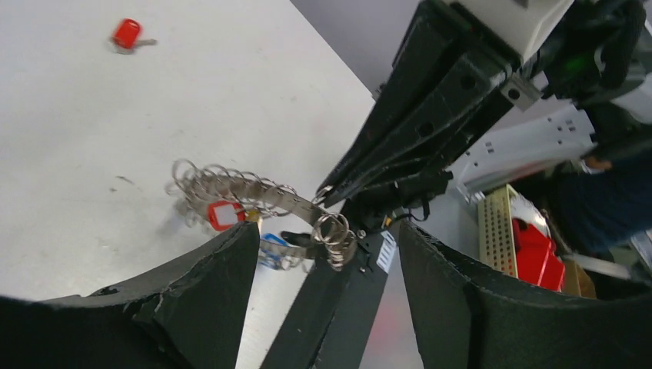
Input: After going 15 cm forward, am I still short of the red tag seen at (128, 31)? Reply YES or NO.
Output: YES
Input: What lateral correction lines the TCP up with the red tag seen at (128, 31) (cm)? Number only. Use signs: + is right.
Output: -23.9
